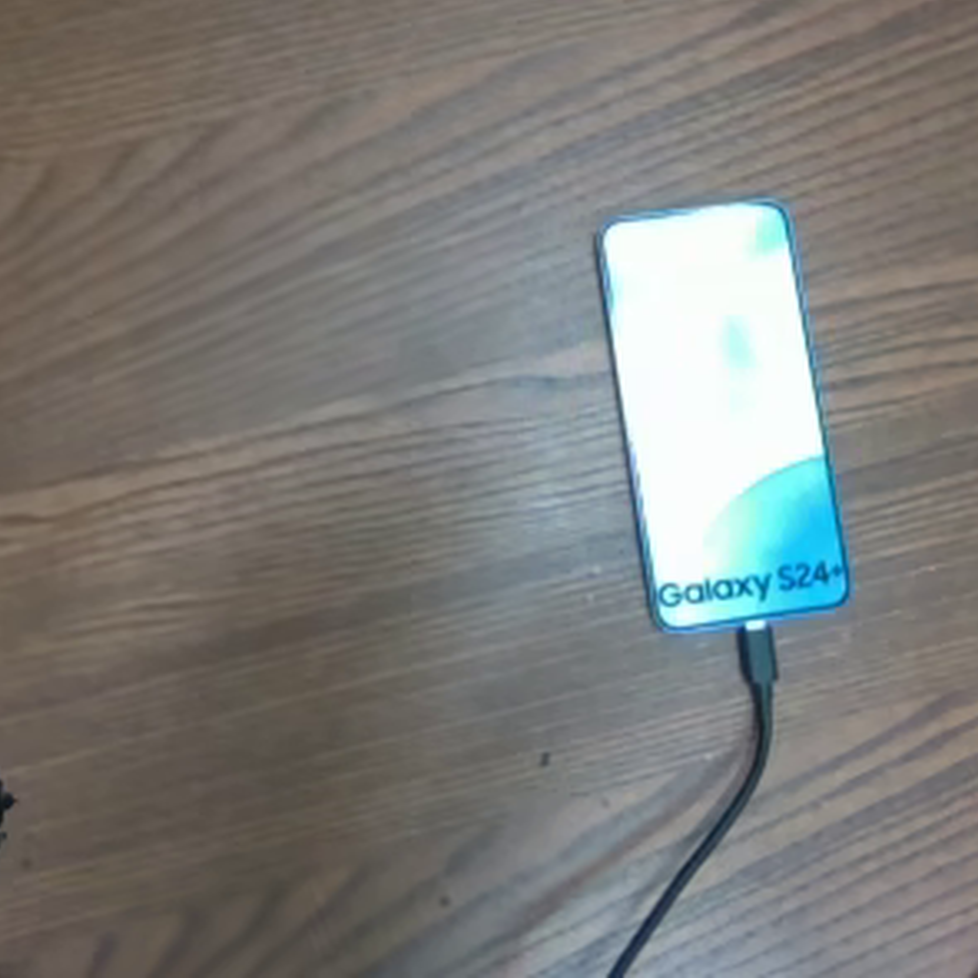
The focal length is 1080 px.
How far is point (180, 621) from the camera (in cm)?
39.5
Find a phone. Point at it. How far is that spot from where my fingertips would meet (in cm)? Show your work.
Where the fingertips would meet: pixel (509, 764), depth ≈ 9.5 cm
Phone: pixel (704, 286), depth ≈ 41.3 cm
Forward = object depth − fingertip depth = 41.3 − 9.5 = 31.8 cm
Right of the fingertips ≈ 7.1 cm
Down from the fingertips ≈ -7.1 cm
Straight-line distance = √(forward² + right² + down²) = √(31.8² + 7.1² + (-7.1)²) = 33.3 cm
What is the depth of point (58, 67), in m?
0.419
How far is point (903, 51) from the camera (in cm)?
43.9
